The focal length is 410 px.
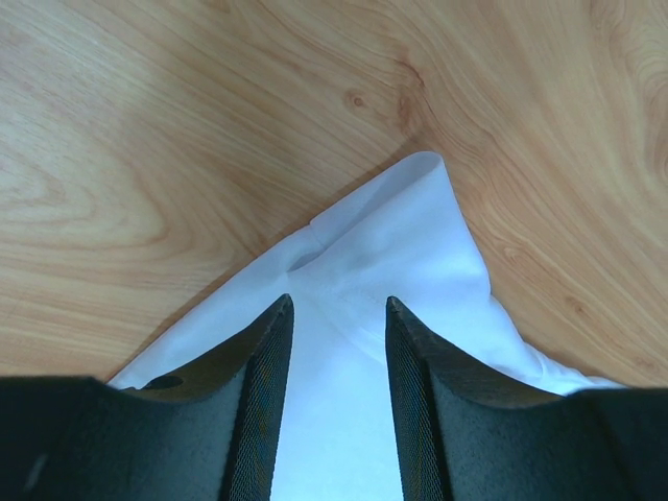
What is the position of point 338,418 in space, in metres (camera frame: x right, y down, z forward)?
(-0.001, 0.089, 0.219)

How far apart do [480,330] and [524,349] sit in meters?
0.05

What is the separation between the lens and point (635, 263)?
250 mm

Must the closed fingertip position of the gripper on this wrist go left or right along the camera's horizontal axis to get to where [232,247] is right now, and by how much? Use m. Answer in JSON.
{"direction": "left", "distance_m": 0.039}

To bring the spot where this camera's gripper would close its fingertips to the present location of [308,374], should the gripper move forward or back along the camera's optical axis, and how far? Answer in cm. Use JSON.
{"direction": "forward", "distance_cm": 4.5}

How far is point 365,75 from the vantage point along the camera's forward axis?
0.14m

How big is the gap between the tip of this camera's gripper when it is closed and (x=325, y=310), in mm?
27

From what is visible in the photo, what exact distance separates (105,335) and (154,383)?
0.306 ft

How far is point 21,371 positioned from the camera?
0.475ft

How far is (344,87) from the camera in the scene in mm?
136

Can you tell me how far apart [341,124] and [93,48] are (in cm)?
7.5

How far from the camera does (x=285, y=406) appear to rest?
20.1cm

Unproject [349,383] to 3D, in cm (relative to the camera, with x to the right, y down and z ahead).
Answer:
(0.4, 6.6, 20.8)

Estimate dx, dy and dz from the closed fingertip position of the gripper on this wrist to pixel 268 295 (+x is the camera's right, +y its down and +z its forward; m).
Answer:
(-0.027, -0.004, 0.012)

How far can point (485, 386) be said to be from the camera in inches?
2.85

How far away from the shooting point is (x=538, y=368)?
9.66 inches

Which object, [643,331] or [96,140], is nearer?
[96,140]

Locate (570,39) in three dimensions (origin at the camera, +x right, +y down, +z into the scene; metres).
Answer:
(0.089, -0.083, 0.156)

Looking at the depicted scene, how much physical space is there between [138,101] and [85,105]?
14 mm

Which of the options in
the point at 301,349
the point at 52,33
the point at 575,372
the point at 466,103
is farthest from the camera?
the point at 575,372

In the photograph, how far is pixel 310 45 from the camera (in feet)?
0.41

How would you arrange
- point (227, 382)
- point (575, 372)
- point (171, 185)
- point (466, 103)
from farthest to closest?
point (575, 372) → point (466, 103) → point (171, 185) → point (227, 382)

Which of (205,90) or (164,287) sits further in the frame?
(164,287)

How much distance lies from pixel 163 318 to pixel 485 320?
0.475ft

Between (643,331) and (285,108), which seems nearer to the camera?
(285,108)

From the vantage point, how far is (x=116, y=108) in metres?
0.12

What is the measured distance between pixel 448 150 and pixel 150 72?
0.356ft
